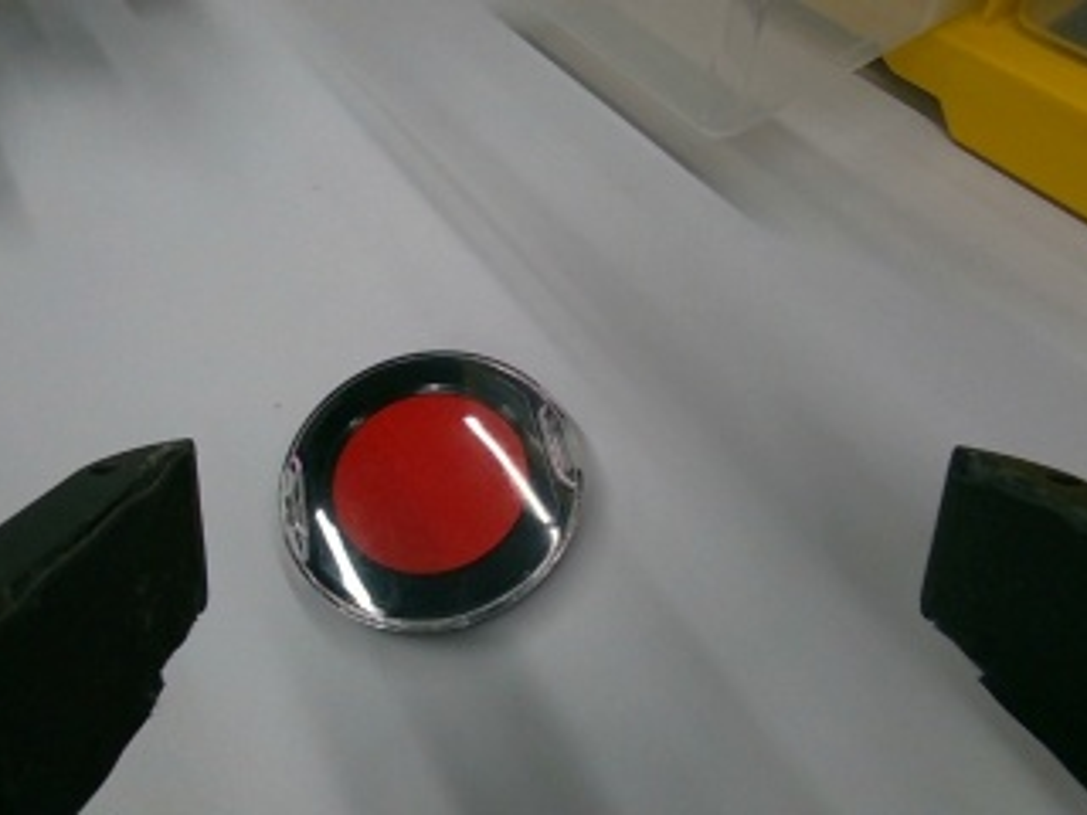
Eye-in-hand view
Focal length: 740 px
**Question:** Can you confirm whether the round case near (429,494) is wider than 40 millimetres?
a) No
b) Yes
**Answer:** b

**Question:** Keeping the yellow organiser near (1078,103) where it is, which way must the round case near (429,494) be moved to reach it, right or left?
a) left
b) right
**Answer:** b

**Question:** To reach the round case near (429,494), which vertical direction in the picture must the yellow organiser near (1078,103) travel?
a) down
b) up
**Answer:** a

